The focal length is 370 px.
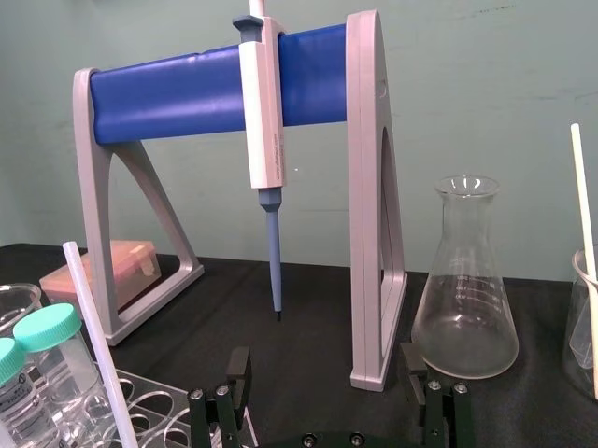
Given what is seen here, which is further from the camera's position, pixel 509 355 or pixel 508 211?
pixel 508 211

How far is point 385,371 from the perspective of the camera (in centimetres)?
29.8

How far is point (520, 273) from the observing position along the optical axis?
665 mm

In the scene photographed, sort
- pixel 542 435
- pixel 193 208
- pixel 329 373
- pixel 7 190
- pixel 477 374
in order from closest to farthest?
pixel 542 435, pixel 477 374, pixel 329 373, pixel 193 208, pixel 7 190

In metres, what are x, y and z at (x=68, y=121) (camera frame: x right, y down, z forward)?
(-0.614, -0.284, 0.956)

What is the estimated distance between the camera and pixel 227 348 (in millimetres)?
369

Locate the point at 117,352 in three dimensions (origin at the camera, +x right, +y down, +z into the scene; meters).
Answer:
(-0.196, 0.130, 0.386)

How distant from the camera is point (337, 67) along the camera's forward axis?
26.3 cm

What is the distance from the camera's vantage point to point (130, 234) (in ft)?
3.481

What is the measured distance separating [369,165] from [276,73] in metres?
0.095

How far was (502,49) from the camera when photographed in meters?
0.534

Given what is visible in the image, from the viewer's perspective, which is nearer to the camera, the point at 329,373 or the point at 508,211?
the point at 329,373

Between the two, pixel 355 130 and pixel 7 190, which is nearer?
pixel 355 130

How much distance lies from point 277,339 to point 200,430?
0.773 feet

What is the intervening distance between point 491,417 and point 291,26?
2.082ft

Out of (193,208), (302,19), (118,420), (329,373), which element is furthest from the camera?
(193,208)

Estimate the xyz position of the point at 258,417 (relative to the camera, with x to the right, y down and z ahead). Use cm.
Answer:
(-3.5, 14.8, 28.8)

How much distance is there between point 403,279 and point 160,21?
0.696 m

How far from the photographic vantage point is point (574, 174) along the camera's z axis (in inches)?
22.43

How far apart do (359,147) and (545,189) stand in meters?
0.486

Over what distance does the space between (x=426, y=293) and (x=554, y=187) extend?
43.4 cm

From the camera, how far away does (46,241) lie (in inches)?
49.71

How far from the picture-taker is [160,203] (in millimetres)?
452
